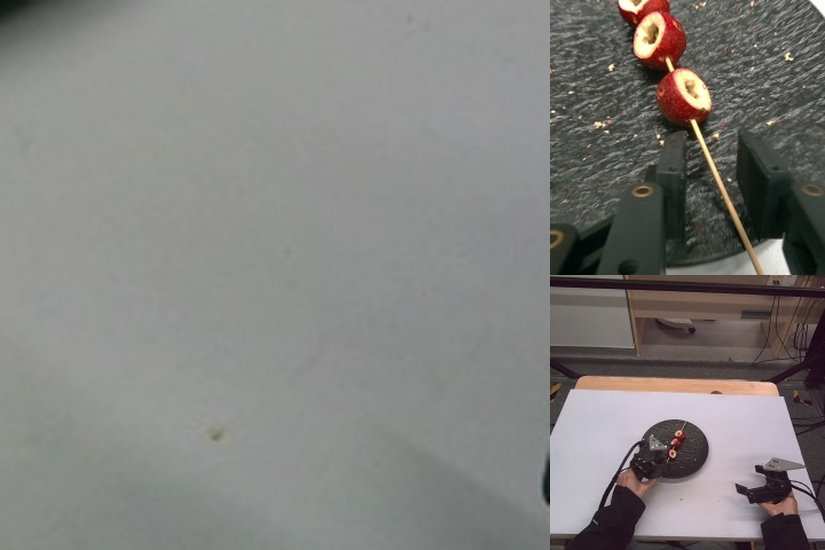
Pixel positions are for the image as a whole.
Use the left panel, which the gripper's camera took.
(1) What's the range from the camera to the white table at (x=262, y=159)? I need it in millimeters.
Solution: 163 mm.
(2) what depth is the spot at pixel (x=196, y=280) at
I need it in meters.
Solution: 0.145 m.
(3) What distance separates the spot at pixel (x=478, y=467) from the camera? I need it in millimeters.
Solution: 125 mm.
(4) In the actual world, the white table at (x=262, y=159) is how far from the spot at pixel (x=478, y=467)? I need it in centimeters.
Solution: 7.1 cm.
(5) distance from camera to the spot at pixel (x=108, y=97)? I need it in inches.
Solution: 6.9 in.
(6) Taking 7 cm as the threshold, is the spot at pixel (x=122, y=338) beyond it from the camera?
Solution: Yes.
